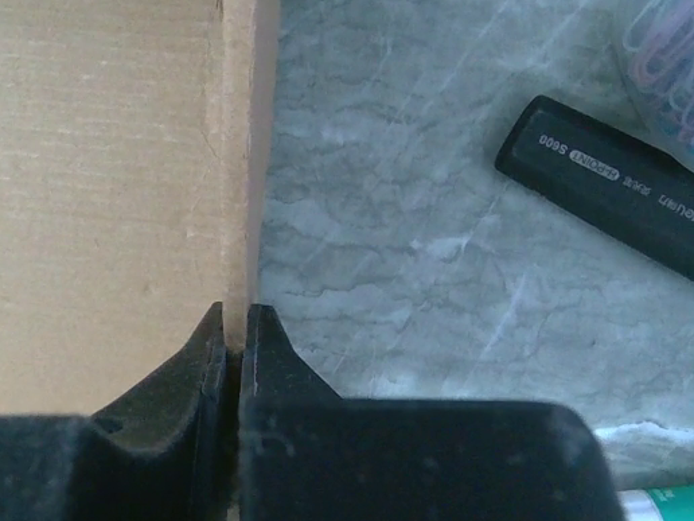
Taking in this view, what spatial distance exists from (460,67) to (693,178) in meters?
0.069

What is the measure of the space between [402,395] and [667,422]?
3.19 inches

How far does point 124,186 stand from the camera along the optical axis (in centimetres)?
16.9

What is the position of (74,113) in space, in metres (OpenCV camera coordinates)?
(-0.081, -0.043, 0.163)

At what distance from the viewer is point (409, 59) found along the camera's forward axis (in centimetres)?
17.7

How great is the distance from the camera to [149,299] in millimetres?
178

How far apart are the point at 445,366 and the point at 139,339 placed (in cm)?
9.9

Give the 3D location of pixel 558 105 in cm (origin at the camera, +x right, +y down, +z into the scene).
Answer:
(5.9, -4.4, 17.1)

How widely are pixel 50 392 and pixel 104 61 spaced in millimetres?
110

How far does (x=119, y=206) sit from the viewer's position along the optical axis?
0.170 metres

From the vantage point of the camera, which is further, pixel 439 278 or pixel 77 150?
pixel 439 278

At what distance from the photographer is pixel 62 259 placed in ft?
0.571

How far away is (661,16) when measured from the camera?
15.2cm

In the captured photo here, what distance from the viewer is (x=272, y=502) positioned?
0.100 feet

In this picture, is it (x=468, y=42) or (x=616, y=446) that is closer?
(x=468, y=42)

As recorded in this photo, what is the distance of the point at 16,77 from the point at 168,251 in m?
0.068

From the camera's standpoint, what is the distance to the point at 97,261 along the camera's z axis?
17.4 centimetres

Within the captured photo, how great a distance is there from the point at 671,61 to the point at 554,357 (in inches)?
3.54

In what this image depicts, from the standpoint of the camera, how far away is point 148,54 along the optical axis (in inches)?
6.30

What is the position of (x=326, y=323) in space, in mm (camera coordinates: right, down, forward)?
(-7, 20, 191)

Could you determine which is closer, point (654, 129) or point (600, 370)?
point (654, 129)
